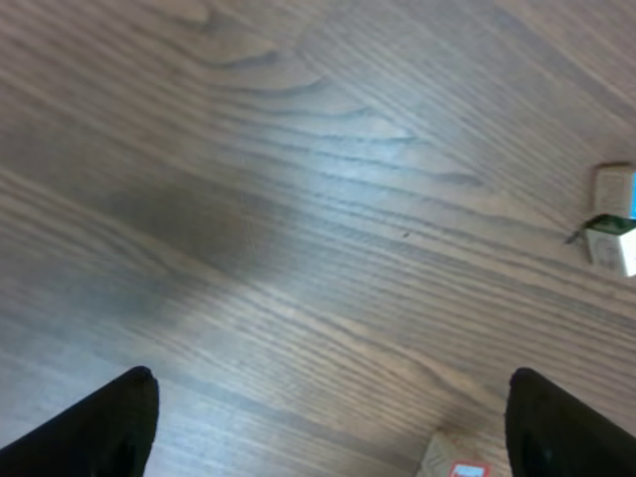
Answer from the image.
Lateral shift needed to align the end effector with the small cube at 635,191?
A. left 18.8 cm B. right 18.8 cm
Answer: B
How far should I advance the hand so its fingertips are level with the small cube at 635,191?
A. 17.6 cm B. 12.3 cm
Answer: A
